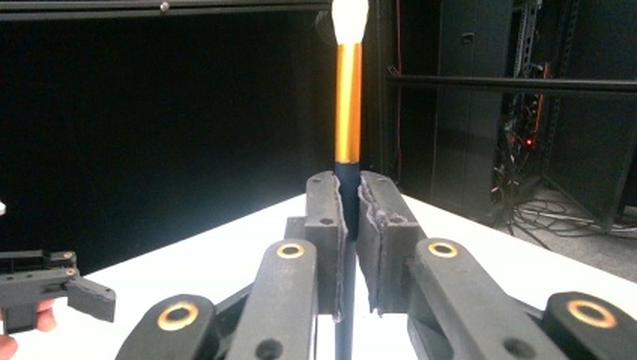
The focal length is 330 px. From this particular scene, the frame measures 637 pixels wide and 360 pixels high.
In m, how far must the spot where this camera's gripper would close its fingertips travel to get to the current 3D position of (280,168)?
1.093

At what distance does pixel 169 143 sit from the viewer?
37.57 inches

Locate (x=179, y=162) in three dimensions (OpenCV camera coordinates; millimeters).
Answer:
(-418, -51, 985)

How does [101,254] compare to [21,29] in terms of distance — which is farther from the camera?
[101,254]

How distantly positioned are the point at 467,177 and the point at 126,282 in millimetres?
1490

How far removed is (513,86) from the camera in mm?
949

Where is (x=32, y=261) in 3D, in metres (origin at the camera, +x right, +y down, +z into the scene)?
(-0.210, 0.060, 0.239)

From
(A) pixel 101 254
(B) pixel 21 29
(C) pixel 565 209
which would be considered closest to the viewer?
(B) pixel 21 29

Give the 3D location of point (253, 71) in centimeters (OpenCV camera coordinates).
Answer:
(-20.7, -34.7, 104.2)

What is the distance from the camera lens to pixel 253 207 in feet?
3.863

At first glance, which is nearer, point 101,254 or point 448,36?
point 101,254

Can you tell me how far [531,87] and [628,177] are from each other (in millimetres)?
748

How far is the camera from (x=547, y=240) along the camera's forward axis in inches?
60.30

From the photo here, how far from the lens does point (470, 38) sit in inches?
51.87

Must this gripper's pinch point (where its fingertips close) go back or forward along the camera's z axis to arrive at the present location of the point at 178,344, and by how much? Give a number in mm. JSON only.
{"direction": "back", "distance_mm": 65}

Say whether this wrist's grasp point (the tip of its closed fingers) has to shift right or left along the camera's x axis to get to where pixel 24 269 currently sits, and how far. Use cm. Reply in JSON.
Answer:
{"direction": "left", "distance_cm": 21.9}

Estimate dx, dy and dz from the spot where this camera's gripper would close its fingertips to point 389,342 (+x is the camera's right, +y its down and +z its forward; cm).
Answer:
(5.0, 12.8, 15.6)

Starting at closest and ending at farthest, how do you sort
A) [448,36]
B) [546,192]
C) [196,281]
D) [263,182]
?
[196,281], [263,182], [448,36], [546,192]

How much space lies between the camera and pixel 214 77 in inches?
38.45

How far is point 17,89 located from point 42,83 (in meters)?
0.049

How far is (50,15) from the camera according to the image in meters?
0.718

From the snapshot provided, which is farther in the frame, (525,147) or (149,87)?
(525,147)

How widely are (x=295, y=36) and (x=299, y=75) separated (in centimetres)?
12.7

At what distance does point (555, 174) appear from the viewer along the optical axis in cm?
169.2

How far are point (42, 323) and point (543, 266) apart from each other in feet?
1.491

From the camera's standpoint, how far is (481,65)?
1325mm

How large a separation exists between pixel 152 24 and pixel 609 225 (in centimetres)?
182.0
